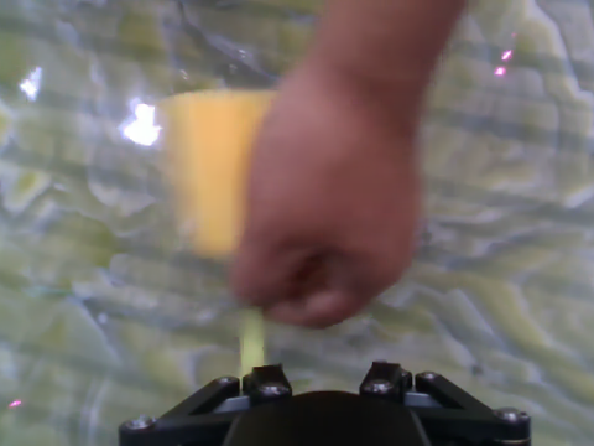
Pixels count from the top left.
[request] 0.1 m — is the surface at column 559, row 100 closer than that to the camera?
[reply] no
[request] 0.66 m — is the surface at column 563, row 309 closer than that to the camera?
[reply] yes
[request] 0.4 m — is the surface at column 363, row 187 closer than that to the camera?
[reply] yes
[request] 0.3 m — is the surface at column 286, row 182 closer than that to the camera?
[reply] yes
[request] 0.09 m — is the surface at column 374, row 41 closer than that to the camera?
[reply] no
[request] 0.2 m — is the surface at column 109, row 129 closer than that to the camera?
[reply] no
